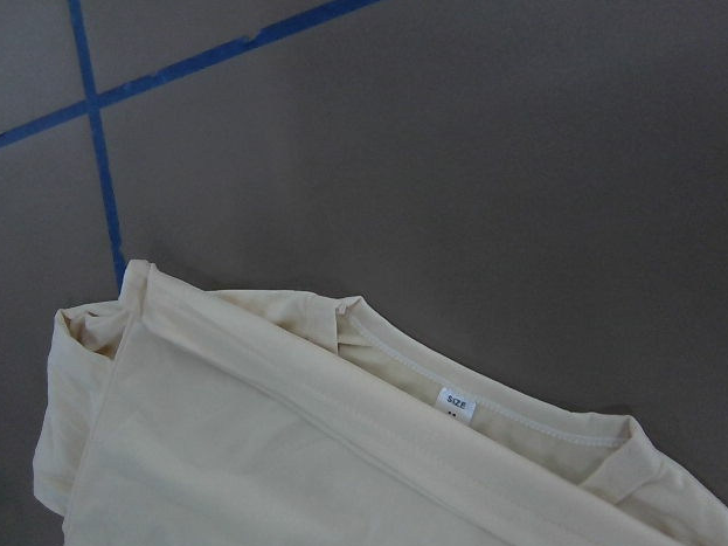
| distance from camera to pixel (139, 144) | 35.7 cm |
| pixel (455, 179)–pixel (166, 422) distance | 24.1 cm |
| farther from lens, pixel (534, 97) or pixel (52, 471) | Pixel (52, 471) |
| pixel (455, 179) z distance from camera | 29.0 cm |
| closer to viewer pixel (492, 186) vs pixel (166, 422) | Pixel (492, 186) |
